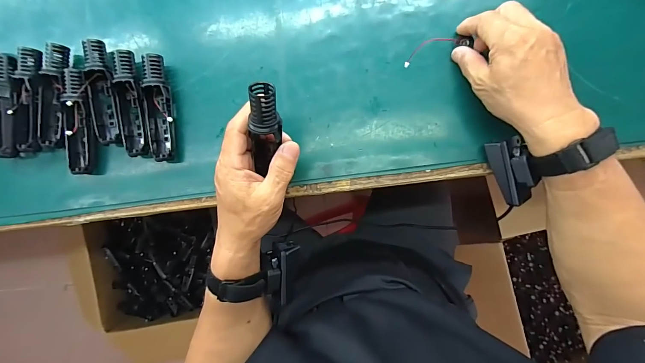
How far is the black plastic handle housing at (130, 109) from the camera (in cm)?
37.6
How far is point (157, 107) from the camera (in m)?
0.358
